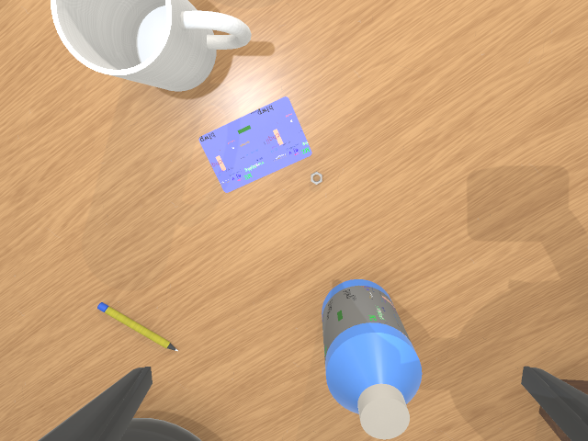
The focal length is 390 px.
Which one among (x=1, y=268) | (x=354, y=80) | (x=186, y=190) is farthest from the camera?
(x=1, y=268)

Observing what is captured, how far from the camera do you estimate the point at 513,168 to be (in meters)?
0.335

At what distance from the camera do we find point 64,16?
226 millimetres

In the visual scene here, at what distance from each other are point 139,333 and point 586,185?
43.5 centimetres

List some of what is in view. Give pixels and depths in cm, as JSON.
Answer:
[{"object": "pen", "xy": [135, 326], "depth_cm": 37.7}, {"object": "card", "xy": [255, 145], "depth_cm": 33.7}, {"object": "bottle", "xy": [369, 357], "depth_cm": 26.0}, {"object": "nut", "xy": [320, 180], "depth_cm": 33.8}, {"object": "mug", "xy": [141, 33], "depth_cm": 31.6}]

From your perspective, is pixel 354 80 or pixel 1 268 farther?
pixel 1 268

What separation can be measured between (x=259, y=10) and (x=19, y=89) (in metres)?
0.217

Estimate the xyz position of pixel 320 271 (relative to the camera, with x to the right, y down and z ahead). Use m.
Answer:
(0.025, 0.048, 0.364)

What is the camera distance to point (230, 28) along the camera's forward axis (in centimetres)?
24.0

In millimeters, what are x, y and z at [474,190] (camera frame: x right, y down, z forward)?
(158, -26, 340)

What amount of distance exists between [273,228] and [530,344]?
0.271 meters

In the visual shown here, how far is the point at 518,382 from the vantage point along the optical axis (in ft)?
1.257

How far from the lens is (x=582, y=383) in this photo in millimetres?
375

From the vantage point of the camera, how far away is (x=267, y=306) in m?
0.374

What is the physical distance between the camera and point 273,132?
0.334 metres

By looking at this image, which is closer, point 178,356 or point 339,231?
point 339,231

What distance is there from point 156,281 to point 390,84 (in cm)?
27.8

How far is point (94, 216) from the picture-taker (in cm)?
35.9
